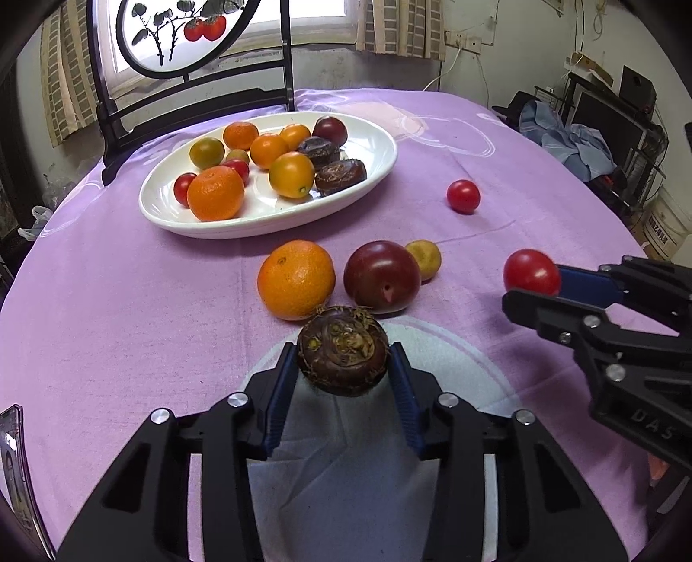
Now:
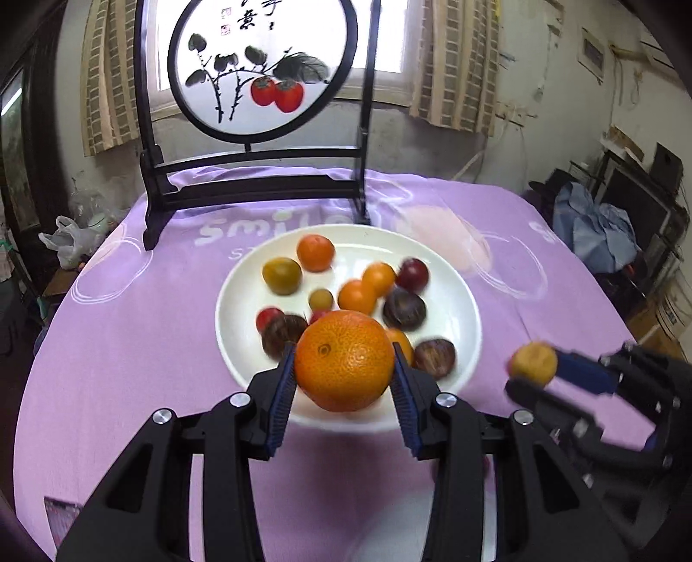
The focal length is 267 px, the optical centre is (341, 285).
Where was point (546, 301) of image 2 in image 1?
[494, 160]
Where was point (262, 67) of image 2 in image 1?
[191, 12]
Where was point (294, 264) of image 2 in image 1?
[218, 142]
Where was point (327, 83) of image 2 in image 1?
[243, 9]
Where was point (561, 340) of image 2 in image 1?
[517, 189]
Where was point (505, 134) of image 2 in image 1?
[461, 62]
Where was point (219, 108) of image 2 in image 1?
[160, 54]
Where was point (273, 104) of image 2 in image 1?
[202, 37]
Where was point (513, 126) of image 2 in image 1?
[468, 54]
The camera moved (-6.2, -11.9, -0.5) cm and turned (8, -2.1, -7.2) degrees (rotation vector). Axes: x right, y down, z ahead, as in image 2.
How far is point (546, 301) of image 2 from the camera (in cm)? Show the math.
In image 1: (494, 160)
Lens distortion: too large to triangulate
Depth by eye ≈ 29.5 cm
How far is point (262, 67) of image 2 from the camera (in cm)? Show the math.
In image 1: (191, 12)
Lens distortion: too large to triangulate
Depth by eye ≈ 24.8 cm
